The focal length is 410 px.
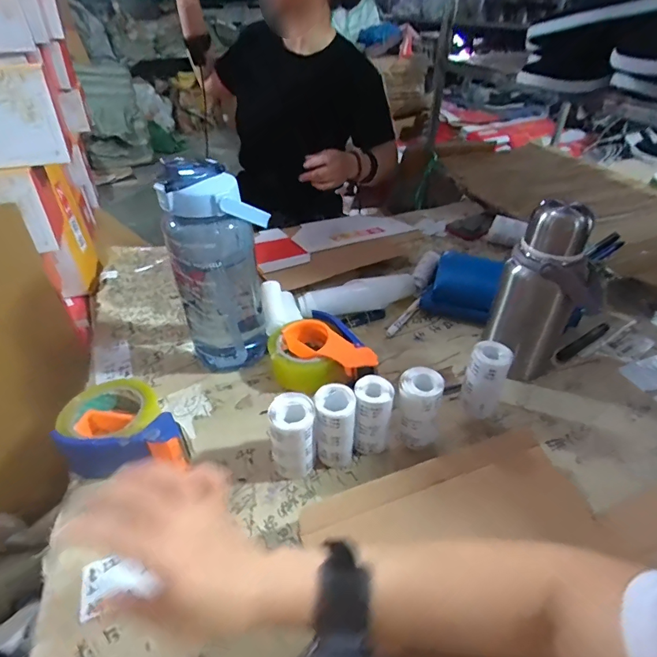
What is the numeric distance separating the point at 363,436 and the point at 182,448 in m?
0.208

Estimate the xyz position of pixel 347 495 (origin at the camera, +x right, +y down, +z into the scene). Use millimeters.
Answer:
(19, 167, 416)

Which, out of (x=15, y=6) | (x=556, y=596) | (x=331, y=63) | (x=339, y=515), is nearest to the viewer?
(x=556, y=596)

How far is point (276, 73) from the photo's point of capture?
1.211m

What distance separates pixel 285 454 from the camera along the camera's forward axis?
1.447 ft

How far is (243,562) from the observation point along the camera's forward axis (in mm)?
286

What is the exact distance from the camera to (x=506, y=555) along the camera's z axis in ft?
0.953

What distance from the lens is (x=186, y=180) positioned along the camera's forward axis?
0.474 metres

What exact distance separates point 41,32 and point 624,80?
130.8 centimetres

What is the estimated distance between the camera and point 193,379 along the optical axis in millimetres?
610

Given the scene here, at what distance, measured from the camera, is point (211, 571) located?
0.905 feet

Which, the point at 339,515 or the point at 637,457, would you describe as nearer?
the point at 339,515

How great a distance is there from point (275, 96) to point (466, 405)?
111.5 cm

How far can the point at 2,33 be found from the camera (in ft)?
2.628

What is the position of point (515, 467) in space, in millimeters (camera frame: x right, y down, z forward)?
(208, 154, 459)

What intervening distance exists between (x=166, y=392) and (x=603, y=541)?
1.834ft

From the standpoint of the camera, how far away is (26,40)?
82.6 cm

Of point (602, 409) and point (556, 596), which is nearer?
point (556, 596)

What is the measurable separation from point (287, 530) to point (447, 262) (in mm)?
513

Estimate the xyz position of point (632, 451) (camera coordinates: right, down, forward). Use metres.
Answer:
(0.381, 0.154, 0.520)

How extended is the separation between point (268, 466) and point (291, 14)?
1138 millimetres

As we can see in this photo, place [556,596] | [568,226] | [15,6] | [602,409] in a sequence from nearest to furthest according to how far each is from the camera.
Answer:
1. [556,596]
2. [568,226]
3. [602,409]
4. [15,6]
